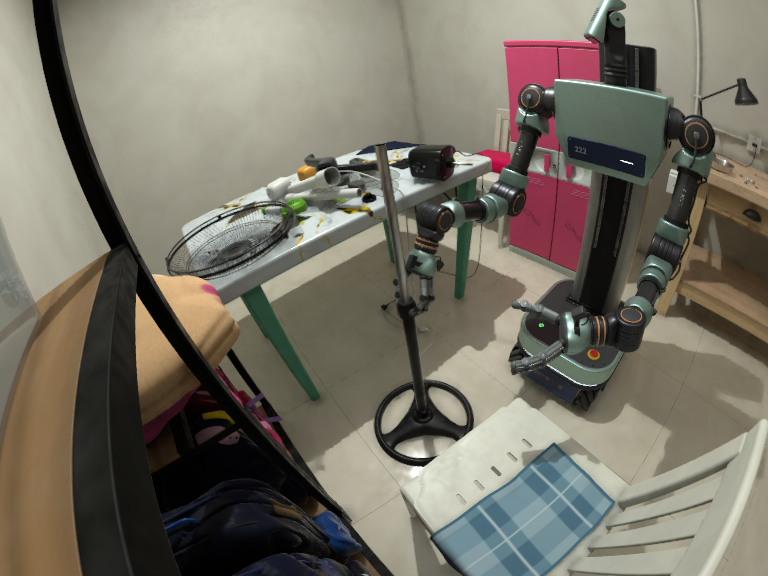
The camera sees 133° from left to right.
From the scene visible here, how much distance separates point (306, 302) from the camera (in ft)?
6.32

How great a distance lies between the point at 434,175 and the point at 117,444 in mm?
1140

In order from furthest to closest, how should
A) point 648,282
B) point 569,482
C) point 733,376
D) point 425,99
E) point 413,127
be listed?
point 413,127, point 425,99, point 733,376, point 648,282, point 569,482

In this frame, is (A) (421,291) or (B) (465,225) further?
(B) (465,225)

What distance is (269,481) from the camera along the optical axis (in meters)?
0.69

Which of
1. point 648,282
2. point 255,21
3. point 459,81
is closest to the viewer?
point 648,282

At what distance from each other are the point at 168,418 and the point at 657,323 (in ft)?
6.53

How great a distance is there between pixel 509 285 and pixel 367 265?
905 mm

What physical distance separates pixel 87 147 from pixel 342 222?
780 millimetres

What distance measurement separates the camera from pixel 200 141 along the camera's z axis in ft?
6.01

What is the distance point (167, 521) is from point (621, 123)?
4.104 feet

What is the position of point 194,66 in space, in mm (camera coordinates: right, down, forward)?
(-1237, -1446, 1562)

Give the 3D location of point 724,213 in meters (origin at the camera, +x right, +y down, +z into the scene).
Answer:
(1.468, -0.321, 0.849)

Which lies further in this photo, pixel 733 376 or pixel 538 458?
pixel 733 376

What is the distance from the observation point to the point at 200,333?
0.47m

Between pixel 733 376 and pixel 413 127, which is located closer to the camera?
pixel 733 376

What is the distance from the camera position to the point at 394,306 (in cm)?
177.1

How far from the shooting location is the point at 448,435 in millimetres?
1112

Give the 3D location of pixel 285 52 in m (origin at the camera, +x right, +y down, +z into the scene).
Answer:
(-0.710, -1.698, 1.884)

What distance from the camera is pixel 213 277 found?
84.8 centimetres

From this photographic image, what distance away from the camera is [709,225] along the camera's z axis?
1248mm

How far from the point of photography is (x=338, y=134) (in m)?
2.45

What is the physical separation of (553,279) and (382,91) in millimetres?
2073
